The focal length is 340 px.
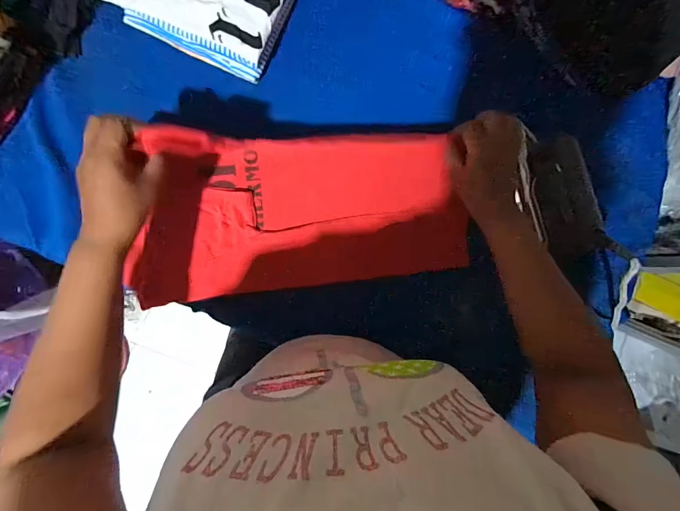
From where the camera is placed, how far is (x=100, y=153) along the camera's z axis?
31.4cm

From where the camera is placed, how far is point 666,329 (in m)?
1.263

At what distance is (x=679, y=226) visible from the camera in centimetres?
67.5

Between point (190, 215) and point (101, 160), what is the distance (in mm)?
151

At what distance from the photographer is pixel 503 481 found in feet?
0.641

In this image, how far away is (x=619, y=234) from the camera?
53.6 centimetres

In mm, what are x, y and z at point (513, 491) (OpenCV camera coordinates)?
(97, 132, 190)

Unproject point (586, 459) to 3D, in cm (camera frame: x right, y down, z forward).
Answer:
(17.6, 14.5, 24.2)

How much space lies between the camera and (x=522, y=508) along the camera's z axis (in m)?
0.182

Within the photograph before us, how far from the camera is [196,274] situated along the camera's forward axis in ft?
1.462

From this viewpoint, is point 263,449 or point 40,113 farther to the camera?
point 40,113

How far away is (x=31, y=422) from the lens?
0.928ft

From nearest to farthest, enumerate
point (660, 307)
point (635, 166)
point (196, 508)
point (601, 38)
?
1. point (196, 508)
2. point (601, 38)
3. point (635, 166)
4. point (660, 307)

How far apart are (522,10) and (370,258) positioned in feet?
1.323

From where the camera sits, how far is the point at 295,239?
1.590ft

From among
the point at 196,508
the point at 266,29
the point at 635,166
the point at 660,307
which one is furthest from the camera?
the point at 660,307

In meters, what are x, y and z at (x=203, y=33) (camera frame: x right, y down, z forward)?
(-0.168, -0.274, 0.418)

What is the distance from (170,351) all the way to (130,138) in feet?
3.758

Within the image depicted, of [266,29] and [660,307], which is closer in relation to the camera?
[266,29]

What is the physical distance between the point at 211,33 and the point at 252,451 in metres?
0.458

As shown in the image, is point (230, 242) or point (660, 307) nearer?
point (230, 242)

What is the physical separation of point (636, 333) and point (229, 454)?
167.9cm

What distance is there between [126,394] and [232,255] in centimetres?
107.2
